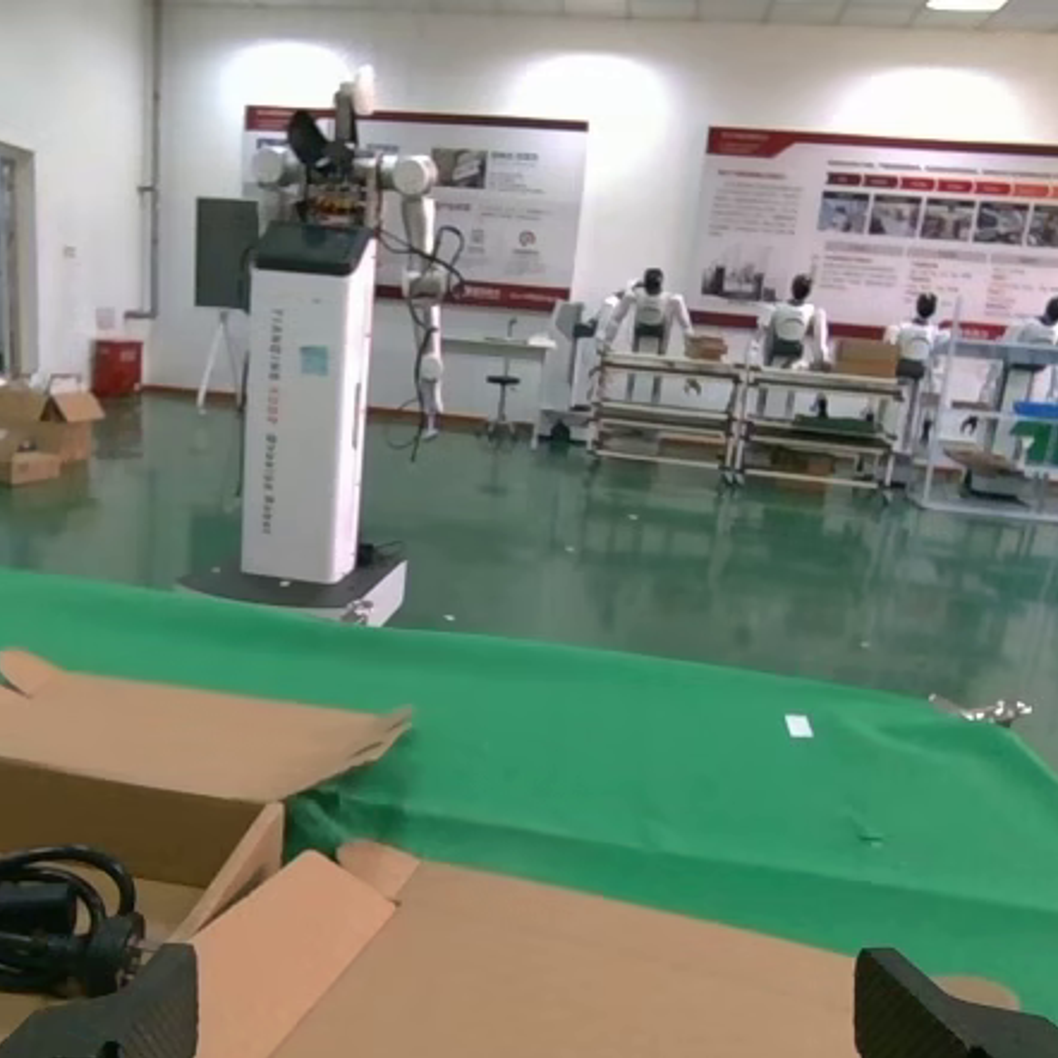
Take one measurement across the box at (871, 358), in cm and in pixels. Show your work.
True size ≈ 36.1 cm
Edge pixels: (835, 354), (897, 362)
Size in pixels = √((897 − 835)² + (362 − 354)²) = 63 px
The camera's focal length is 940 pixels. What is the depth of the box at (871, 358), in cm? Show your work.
Distance = focal length × true size / size in pixels = 940 × 36.1 / 63 = 538.6 cm
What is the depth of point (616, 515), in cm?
486.4
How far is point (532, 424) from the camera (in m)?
6.52
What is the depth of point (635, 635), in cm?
325.5
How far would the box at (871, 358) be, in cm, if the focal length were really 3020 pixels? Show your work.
Distance = focal length × true size / size in pixels = 3020 × 36.1 / 63 = 1730.5 cm
